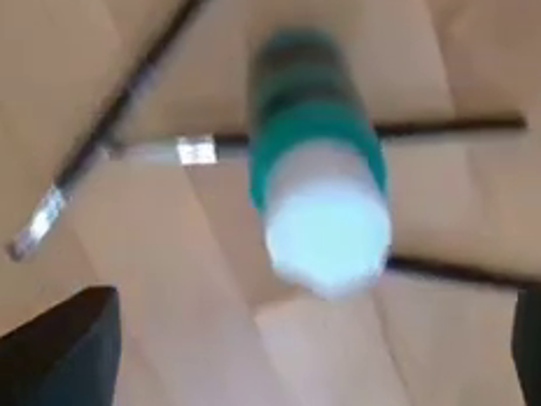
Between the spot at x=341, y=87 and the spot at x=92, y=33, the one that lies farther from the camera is the spot at x=92, y=33.
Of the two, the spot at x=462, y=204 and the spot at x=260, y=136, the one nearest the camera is the spot at x=260, y=136.
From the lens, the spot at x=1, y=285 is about 28.6 cm away.
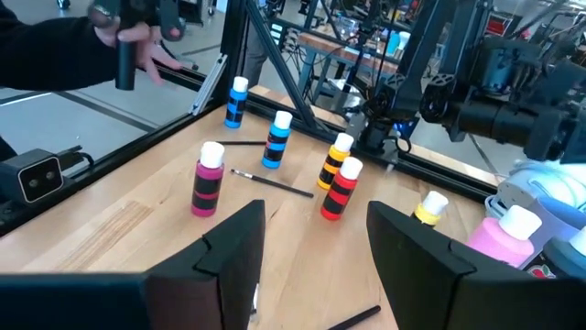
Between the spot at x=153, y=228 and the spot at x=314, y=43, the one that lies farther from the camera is the spot at x=314, y=43.
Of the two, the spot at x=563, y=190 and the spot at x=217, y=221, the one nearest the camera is the spot at x=217, y=221.
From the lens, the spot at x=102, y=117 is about 197.9 cm away.
